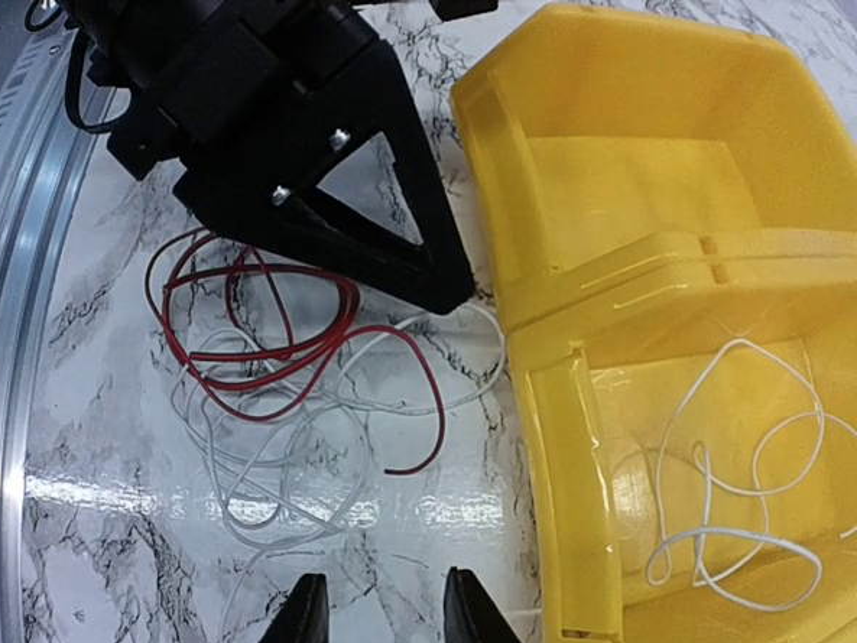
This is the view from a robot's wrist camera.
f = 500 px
Across and up/down, how far is the yellow plastic three-compartment bin at (665, 162) from where the TCP is pointing? Answer in cm. Count right and down as positive.
Answer: (+15.0, -7.6)
If the end effector travels 8 cm straight along where it's pointed, does it stop short of the yellow plastic three-compartment bin at (665, 162)?
Answer: Yes.
